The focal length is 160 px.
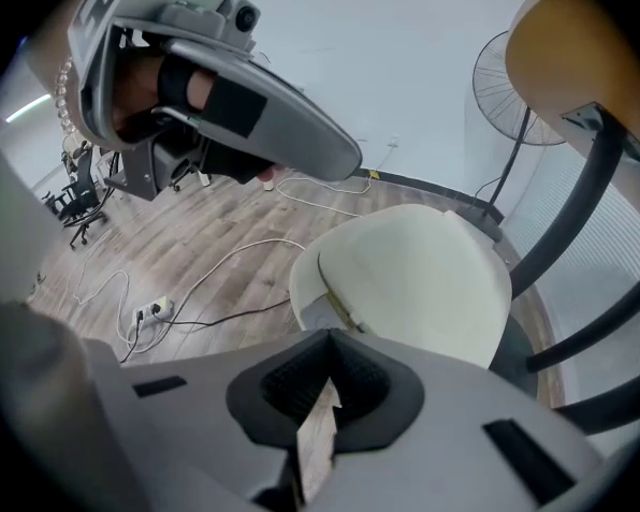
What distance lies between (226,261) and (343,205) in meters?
0.79

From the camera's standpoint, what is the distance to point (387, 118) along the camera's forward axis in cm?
104.2

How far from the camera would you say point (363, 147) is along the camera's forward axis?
50.43 inches

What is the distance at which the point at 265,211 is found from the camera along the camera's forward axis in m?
1.02

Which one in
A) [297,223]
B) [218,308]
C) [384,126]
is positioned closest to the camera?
[218,308]

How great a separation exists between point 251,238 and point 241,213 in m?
0.32

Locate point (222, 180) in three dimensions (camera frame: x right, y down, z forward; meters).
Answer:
(-1.023, -0.778, 1.479)

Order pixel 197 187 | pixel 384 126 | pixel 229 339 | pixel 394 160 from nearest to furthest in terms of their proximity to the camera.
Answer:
pixel 229 339 → pixel 384 126 → pixel 394 160 → pixel 197 187

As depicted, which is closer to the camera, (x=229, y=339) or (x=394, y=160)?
(x=229, y=339)

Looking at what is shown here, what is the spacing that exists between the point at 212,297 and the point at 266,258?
0.29 m

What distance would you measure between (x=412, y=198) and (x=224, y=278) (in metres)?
1.44

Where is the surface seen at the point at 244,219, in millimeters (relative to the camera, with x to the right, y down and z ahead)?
(-479, -228, 968)

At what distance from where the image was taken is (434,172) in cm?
119.2

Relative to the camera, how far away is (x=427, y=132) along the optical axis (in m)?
0.99

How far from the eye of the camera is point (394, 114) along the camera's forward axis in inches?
39.20

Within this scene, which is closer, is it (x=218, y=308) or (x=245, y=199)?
(x=218, y=308)

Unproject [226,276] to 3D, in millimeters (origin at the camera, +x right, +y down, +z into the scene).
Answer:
(-414, 91, 665)

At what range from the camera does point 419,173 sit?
4.125 feet

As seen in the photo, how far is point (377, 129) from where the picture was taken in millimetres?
1131

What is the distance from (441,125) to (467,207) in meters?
0.74

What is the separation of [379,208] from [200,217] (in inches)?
50.33

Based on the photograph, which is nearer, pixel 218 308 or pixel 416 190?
pixel 218 308

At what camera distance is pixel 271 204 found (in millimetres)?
1093
